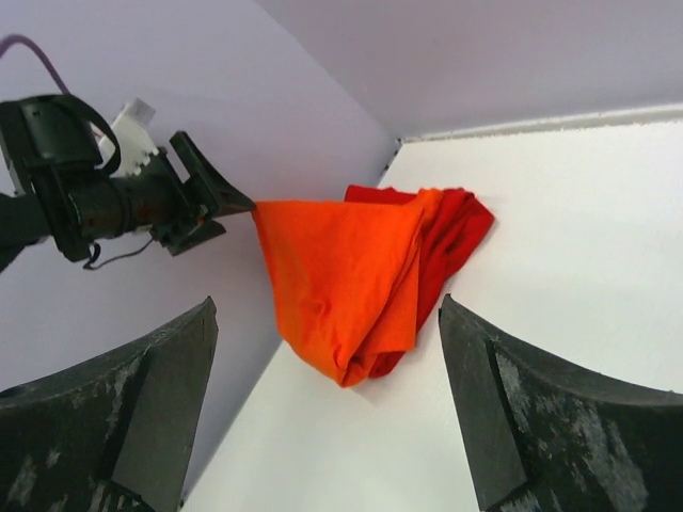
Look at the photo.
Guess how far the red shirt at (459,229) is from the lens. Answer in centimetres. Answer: 42.8 centimetres
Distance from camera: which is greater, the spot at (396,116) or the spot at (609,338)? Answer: The spot at (396,116)
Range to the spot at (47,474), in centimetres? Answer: 6.5 centimetres
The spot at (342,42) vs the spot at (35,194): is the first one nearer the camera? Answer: No
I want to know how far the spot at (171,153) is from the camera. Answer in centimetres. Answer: 49.9 centimetres
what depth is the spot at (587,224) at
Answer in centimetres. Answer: 35.3 centimetres
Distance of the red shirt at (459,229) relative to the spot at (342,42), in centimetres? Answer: 30.2 centimetres
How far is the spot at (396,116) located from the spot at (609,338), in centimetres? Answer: 45.7 centimetres
